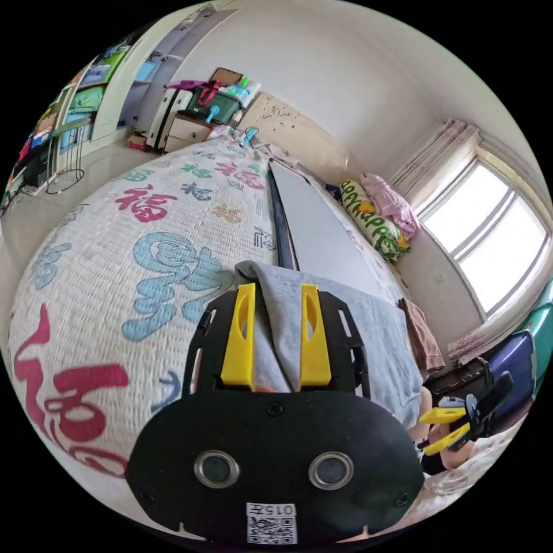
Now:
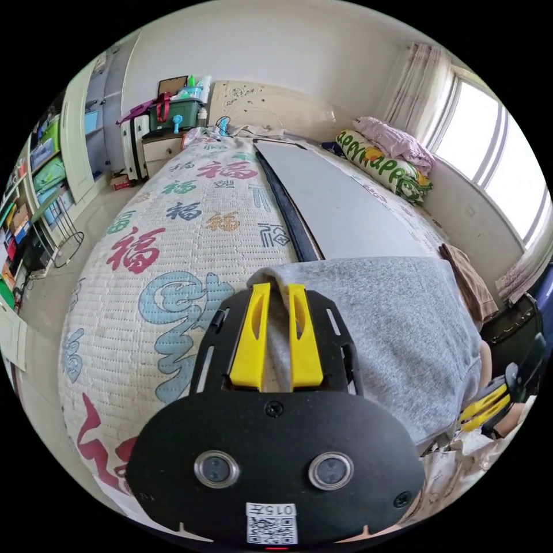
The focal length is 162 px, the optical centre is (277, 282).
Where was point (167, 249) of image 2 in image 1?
[174, 214]
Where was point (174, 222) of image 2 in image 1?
[187, 196]
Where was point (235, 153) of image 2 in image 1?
[251, 163]
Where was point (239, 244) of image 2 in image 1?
[236, 235]
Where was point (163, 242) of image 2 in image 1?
[173, 207]
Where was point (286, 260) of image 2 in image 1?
[268, 262]
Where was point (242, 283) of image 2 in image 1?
[230, 264]
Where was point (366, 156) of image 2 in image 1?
[360, 208]
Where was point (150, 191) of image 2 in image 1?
[171, 162]
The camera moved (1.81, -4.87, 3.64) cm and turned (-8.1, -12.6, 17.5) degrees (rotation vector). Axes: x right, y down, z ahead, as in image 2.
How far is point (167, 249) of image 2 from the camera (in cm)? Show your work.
Match in image 1: (174, 214)
Lens distortion: too large to triangulate
Depth by eye ≈ 22.8 cm
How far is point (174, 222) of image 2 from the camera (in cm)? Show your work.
Match in image 1: (187, 196)
Lens distortion: too large to triangulate
Depth by eye ≈ 26.8 cm
